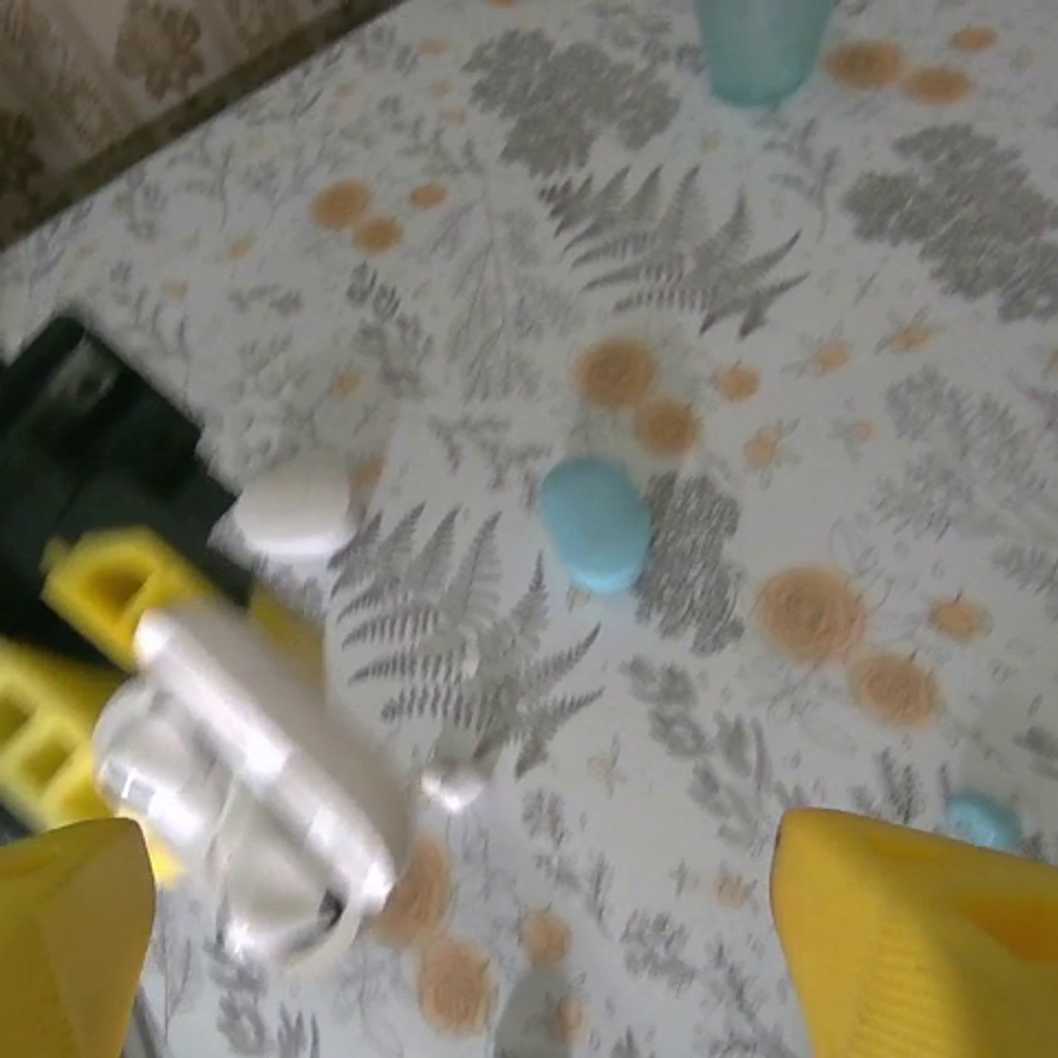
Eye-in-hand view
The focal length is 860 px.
Q1. Which of these two is further from the camera: the loose white earbud near x=452, y=787, the closed white case near x=294, y=508?
A1. The closed white case is the more distant one.

Q2. Give me the width of the blue case near x=594, y=521, please.
A2. Maybe 4.3 centimeters.

Q3. What length does the blue case near x=594, y=521 have?
A3. Maybe 6.1 centimeters.

Q4. Please compute the straight-line distance between the closed white case near x=294, y=508 and the blue case near x=594, y=521.
A4. That's roughly 13.8 centimeters.

